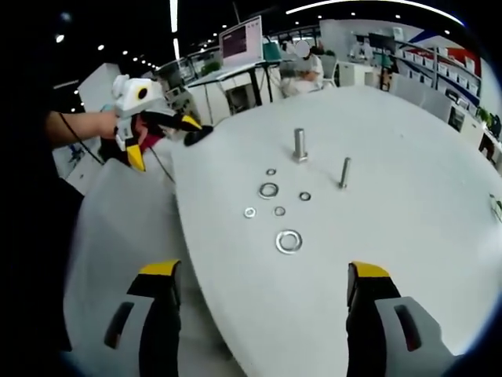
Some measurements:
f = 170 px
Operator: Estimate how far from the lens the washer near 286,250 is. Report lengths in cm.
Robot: 20.0 centimetres.
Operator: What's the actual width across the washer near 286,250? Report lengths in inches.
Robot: 1.4 inches.
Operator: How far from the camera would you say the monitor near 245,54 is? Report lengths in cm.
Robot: 58.4 centimetres.
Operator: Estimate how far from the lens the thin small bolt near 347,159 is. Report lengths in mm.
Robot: 209 millimetres.
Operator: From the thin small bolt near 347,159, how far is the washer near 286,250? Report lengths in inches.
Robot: 6.0 inches.
